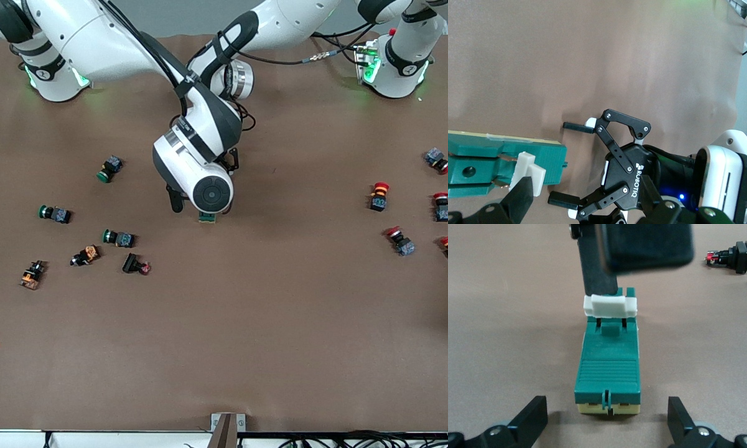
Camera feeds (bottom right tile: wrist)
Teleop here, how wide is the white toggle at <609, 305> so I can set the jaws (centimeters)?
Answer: 1.8 centimeters
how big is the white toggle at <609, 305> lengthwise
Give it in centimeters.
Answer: 4.4 centimeters
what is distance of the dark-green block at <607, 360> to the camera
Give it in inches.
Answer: 5.9 inches
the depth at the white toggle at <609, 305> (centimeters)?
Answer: 16.2 centimeters
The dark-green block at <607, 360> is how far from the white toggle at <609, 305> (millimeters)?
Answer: 43 millimeters
